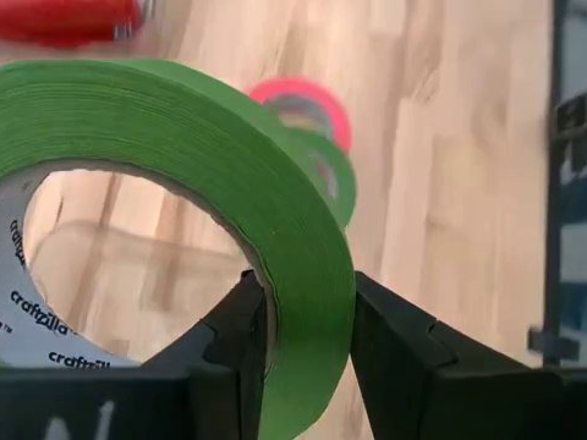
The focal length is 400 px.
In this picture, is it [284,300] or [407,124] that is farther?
[407,124]

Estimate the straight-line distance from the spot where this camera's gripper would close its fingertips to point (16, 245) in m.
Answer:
0.09

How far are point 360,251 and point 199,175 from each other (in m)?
0.35

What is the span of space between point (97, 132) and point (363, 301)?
0.07 meters

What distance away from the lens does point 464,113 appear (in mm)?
487

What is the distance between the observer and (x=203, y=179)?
8.6 centimetres

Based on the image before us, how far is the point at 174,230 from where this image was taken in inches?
15.12

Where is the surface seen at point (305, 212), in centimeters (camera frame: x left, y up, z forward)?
(-0.2, 0.2, 8.9)

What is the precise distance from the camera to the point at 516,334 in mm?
448

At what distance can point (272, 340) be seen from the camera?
0.10 m

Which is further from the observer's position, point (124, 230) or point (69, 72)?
point (124, 230)

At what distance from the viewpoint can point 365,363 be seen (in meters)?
0.09

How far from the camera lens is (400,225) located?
0.44m

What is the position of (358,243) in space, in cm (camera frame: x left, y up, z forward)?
(-6.9, -2.5, 42.4)

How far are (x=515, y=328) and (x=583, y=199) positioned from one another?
0.19m

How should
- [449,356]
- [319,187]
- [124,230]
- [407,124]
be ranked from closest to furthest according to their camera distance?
[449,356]
[319,187]
[124,230]
[407,124]

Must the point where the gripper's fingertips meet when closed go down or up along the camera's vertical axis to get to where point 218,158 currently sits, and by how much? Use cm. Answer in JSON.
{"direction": "up", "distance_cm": 3.3}

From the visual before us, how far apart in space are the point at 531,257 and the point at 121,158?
50.1 centimetres

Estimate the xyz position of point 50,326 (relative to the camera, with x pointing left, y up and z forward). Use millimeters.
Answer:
(78, -34, 122)

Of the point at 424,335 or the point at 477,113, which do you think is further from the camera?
the point at 477,113

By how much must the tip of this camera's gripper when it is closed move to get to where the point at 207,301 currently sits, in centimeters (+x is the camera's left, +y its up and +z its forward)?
(8.8, -5.9, 26.9)

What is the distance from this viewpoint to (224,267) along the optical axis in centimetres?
38.8

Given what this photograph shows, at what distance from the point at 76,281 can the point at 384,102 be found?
37.9cm

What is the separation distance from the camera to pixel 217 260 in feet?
1.27

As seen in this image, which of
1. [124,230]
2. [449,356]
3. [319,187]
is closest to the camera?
[449,356]

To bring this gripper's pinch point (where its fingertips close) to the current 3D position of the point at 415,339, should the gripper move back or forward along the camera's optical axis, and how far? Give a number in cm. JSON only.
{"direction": "back", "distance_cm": 4.1}

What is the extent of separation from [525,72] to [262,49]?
1.113 feet
